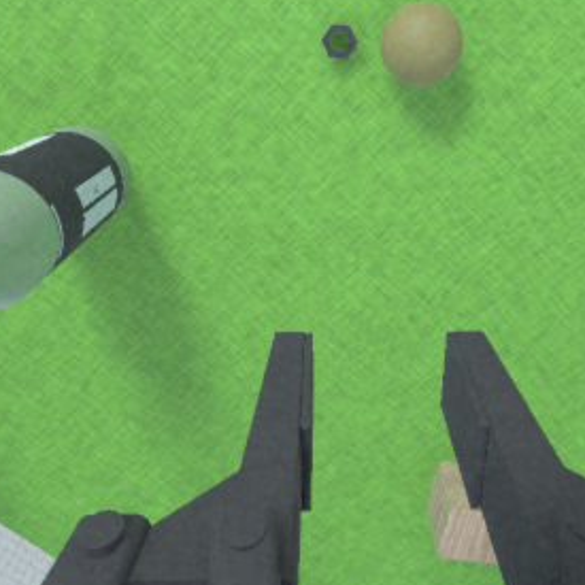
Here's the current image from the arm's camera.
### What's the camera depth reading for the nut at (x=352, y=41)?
10.0 in

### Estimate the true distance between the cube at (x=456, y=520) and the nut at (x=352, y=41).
11.3 in

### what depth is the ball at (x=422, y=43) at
8.9 in

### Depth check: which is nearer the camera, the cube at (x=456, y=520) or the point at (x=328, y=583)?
the cube at (x=456, y=520)

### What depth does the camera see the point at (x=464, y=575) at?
17.1 in

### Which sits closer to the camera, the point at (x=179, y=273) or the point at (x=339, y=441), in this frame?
the point at (x=179, y=273)

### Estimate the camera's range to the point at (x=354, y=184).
11.8 in

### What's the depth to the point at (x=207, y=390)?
14.6 in

